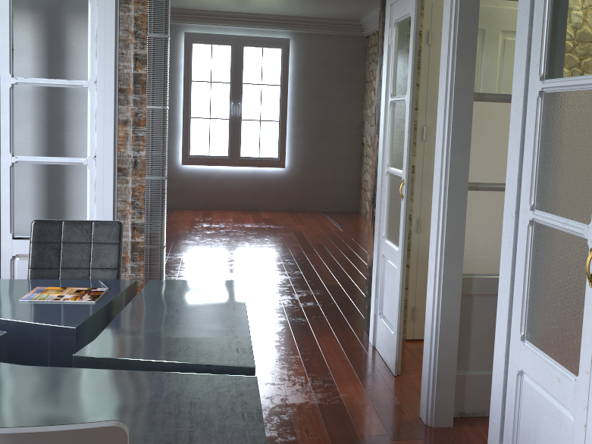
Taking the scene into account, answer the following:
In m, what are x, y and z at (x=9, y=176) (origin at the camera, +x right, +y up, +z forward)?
(-1.58, 0.26, 3.78)

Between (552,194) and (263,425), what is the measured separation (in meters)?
1.14

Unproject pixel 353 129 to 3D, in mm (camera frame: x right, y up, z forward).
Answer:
(915, 1463, 10571)

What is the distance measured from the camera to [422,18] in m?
4.22

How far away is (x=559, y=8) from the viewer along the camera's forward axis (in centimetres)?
207

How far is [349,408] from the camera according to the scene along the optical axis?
3.46 meters

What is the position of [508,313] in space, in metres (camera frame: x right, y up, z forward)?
(0.76, -0.32, 2.37)

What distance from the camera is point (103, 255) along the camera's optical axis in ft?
10.9

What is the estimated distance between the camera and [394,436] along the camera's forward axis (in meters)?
3.17

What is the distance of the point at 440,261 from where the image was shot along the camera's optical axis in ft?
10.3

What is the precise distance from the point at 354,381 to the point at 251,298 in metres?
1.82

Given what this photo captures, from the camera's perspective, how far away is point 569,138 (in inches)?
78.9

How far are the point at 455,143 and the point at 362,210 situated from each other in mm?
7445

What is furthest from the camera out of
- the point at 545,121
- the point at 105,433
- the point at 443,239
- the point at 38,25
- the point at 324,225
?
the point at 324,225

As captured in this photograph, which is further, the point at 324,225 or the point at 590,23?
the point at 324,225

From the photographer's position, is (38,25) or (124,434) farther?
(38,25)

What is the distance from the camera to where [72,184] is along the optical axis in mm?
4170

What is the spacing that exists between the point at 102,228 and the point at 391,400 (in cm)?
173

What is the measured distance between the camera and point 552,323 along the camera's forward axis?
211cm

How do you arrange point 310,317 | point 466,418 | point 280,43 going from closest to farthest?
1. point 466,418
2. point 310,317
3. point 280,43

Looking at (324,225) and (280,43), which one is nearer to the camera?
(324,225)

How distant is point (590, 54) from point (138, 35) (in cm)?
259

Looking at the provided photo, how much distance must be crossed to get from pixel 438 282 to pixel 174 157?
25.2 feet
